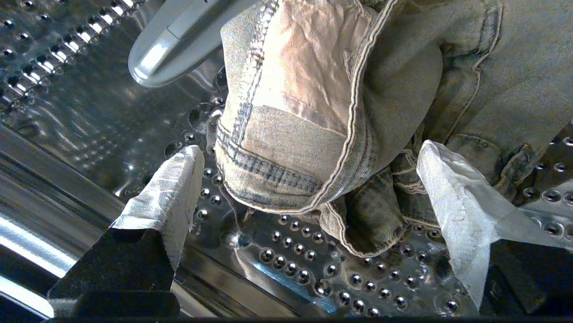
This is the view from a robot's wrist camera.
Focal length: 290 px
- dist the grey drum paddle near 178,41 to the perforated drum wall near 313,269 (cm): 21.3
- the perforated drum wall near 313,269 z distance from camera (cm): 21.7
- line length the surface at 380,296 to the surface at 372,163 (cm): 10.9
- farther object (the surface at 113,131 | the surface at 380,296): surface at 113,131
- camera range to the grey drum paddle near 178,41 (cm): 23.7
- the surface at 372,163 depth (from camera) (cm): 14.6
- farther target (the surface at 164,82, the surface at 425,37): surface at 164,82
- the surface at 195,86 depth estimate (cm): 26.3
